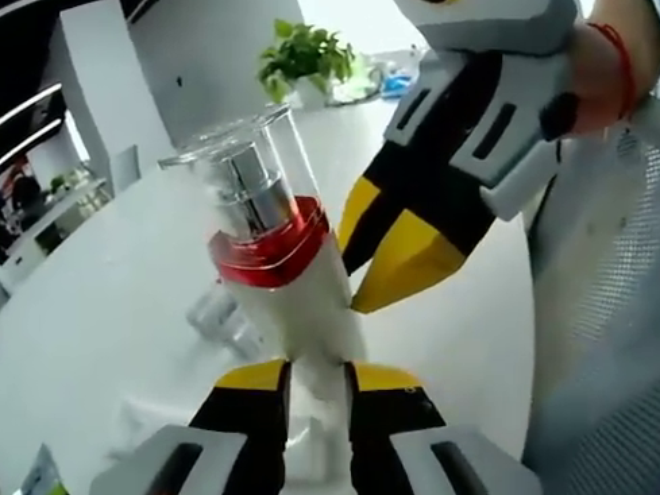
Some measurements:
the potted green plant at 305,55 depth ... 859 mm
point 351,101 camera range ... 893 mm
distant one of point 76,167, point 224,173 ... point 76,167
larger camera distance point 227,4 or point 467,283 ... point 227,4
